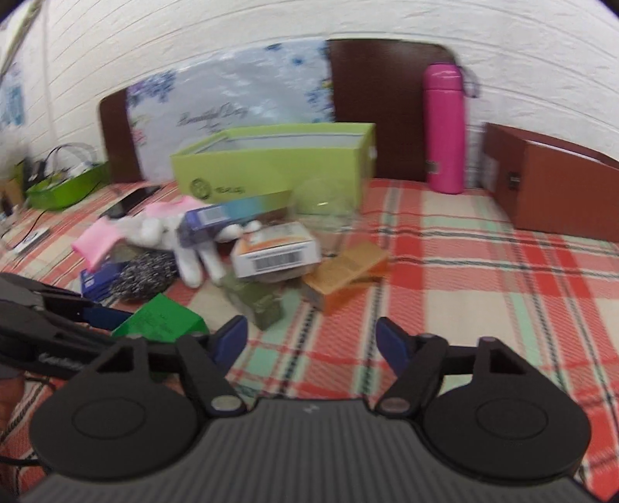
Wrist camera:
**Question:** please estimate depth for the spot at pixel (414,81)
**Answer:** 37.8 centimeters

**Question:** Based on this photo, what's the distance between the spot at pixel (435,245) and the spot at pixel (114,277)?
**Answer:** 34.5 centimeters

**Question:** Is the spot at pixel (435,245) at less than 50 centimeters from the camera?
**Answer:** yes

